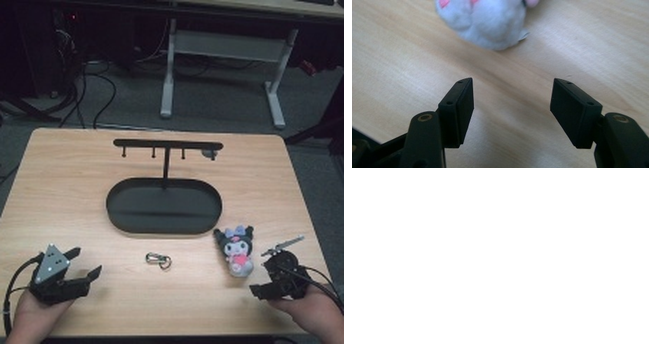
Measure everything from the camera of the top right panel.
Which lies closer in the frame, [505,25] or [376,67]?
[505,25]

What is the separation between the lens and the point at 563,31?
0.13 meters

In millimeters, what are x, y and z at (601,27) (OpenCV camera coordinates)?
(85, -47, 126)

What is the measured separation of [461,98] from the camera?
0.08m

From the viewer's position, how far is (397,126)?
0.13 meters

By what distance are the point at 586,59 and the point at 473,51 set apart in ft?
0.31

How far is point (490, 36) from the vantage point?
0.307ft

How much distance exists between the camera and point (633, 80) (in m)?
0.12

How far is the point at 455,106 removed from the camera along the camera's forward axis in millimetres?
70

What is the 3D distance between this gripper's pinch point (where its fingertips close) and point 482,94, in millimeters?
30

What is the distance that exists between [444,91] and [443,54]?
0.03 meters

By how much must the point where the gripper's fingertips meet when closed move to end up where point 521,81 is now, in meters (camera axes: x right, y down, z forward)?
(0.009, -0.009, 0.016)

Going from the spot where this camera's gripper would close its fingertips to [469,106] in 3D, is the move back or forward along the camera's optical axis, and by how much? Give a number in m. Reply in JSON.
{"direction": "back", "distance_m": 0.020}

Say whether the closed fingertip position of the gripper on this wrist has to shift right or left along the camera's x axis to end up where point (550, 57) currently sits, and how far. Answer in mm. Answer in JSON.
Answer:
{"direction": "right", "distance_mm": 33}

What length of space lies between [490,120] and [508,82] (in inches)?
1.40

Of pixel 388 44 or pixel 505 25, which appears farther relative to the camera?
pixel 388 44

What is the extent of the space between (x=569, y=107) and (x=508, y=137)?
0.06 metres

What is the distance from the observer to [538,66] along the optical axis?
0.13m

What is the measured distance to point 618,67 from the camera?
0.410 ft

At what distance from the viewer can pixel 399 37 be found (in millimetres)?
134

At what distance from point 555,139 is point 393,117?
0.462 ft

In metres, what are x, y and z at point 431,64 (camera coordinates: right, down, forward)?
(-0.060, -0.017, 0.132)

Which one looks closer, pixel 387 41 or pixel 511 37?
pixel 511 37

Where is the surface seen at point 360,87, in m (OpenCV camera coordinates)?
(-0.125, 0.003, 0.135)

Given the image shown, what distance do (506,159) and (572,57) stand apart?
0.10 m
